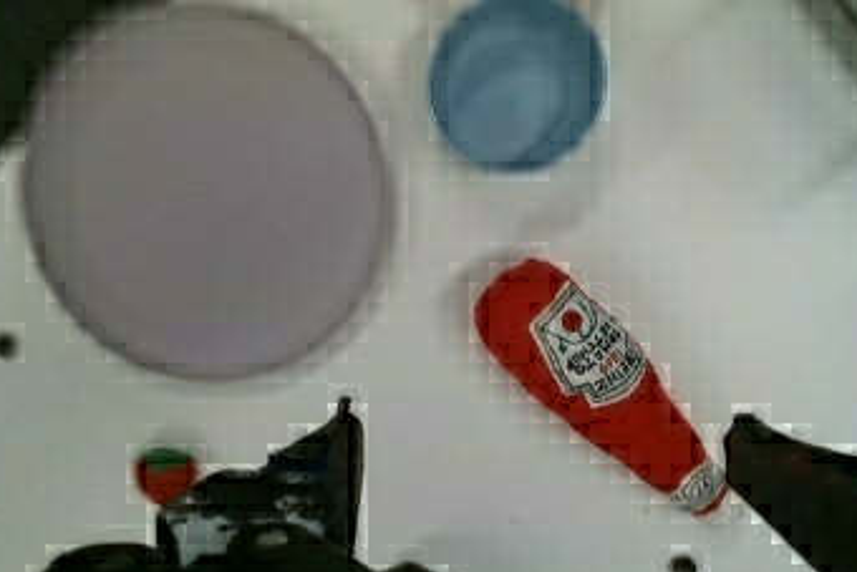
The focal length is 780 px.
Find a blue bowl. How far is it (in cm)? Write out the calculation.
Position in the image: (517, 69)
Opposite edges: (429, 85), (606, 85)
Apparent size = 606 - 429 = 177 px
Physical size ~ 10.9 cm
Distance from the camera = focal length * physical size / apparent size = 780 * 10.9 / 177 = 48.0 cm
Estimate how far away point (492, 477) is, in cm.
49.0
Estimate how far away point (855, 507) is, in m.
0.13
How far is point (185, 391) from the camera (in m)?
0.49
